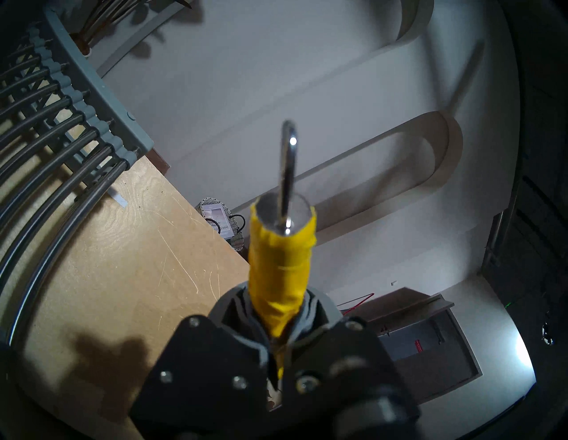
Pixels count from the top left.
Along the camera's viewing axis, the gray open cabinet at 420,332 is 154.4 inches out.
